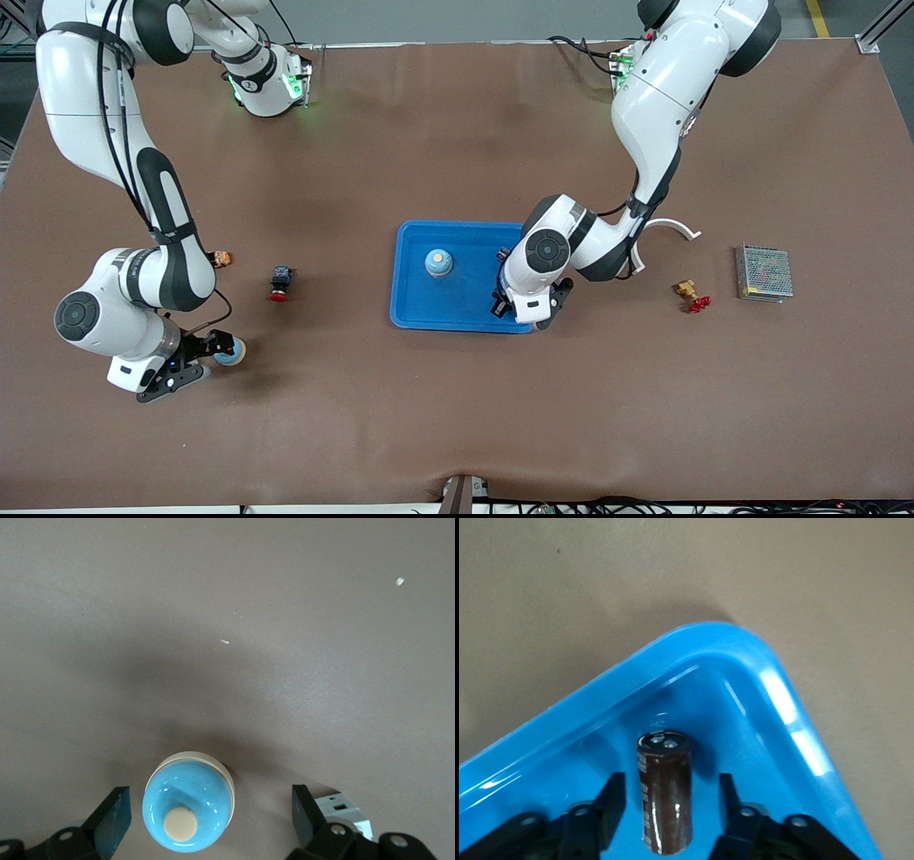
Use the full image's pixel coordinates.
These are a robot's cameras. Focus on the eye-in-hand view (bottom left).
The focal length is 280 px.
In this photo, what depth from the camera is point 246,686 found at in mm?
195

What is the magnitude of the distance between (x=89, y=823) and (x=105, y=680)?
10.8 centimetres

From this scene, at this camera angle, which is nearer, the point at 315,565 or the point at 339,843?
the point at 339,843

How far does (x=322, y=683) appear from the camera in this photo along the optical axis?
0.194m

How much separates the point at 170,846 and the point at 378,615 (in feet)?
0.674

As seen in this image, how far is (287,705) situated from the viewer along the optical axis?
0.195 m

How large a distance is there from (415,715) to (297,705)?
0.276 ft

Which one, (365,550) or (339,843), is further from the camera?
(365,550)

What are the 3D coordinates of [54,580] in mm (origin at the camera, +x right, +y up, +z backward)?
(-124, 78, -194)

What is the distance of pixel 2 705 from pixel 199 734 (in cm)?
14.5

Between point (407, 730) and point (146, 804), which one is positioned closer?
point (146, 804)

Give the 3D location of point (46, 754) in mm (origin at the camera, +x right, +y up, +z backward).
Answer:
(-134, -47, -200)

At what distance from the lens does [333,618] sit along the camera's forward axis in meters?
0.191

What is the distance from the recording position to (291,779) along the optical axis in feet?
0.649

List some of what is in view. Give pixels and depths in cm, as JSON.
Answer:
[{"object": "white-grey breaker", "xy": [342, 813], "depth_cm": 16.7}]

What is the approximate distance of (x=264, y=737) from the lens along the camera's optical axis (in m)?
0.197

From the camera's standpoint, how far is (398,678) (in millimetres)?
192

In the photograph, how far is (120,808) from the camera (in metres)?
0.135
